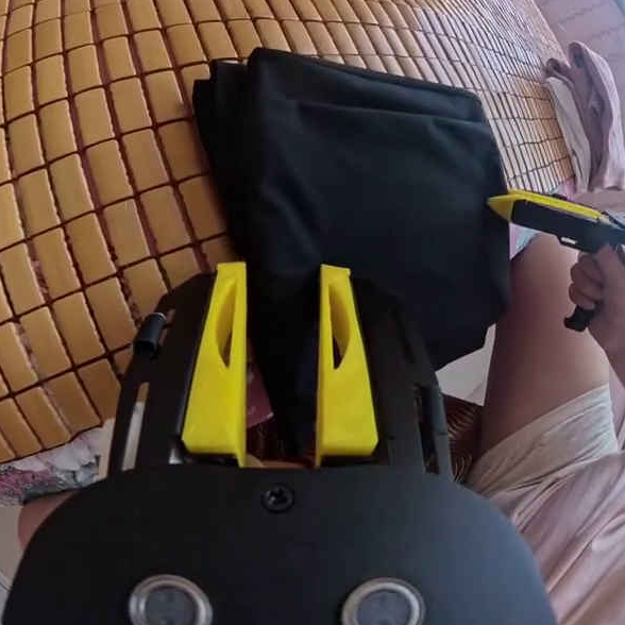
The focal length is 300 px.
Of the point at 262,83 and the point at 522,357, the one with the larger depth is the point at 522,357.
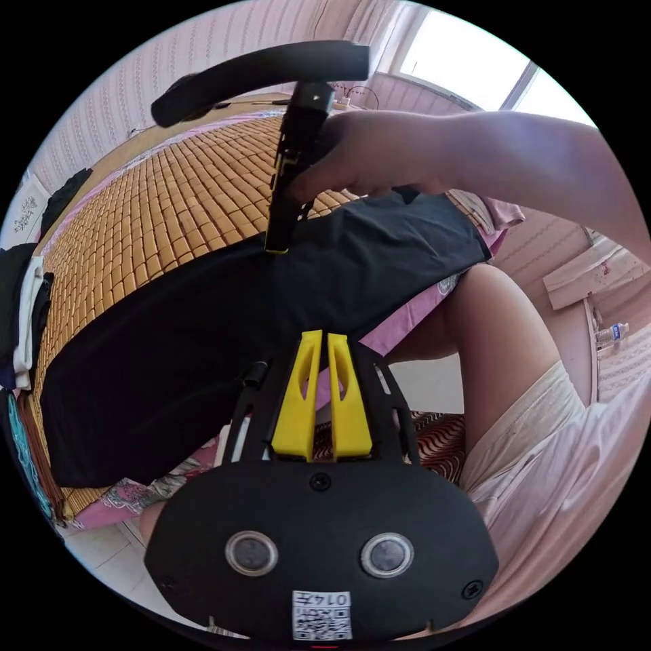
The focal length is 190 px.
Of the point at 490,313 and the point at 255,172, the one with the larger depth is the point at 255,172.
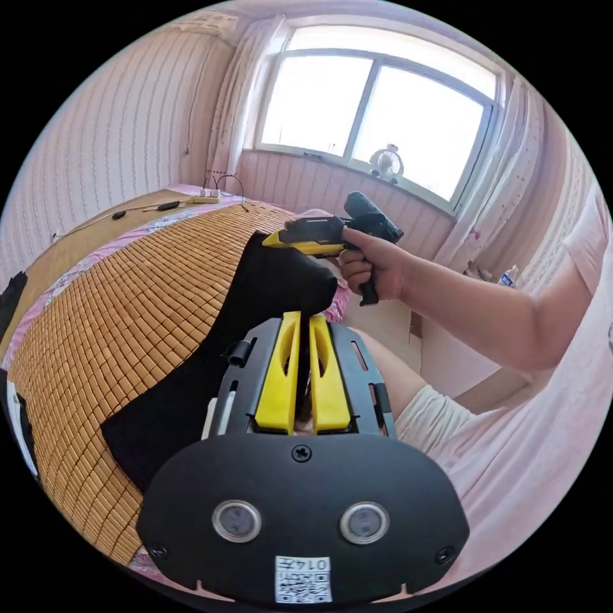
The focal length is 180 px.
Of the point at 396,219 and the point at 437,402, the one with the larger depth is the point at 396,219.
